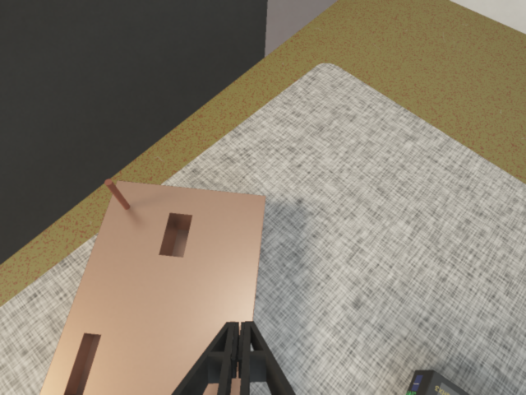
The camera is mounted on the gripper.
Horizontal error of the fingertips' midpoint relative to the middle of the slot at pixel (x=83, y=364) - 0.088 m
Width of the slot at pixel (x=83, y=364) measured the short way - 0.010 m
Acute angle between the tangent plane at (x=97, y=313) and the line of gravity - 90°
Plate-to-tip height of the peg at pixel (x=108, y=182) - 0.033 m
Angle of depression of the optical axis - 62°
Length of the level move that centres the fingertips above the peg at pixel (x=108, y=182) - 0.115 m
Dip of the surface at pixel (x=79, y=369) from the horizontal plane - 89°
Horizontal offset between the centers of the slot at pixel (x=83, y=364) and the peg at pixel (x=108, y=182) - 0.096 m
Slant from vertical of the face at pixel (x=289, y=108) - 90°
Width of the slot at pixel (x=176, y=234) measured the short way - 0.016 m
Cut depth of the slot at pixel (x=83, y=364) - 0.014 m
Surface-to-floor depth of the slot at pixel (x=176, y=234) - 0.030 m
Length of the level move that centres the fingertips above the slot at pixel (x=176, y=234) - 0.077 m
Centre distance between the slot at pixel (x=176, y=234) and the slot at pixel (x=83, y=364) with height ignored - 0.087 m
